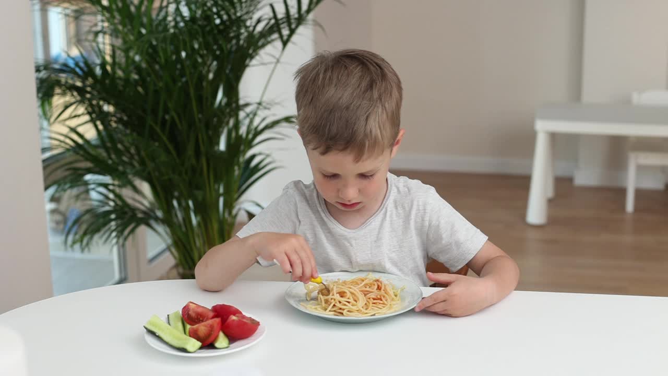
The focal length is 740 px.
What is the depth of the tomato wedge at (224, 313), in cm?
112.2
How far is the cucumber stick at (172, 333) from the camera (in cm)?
106.4
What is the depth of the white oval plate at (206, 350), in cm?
105.8
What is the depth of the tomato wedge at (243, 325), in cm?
108.0
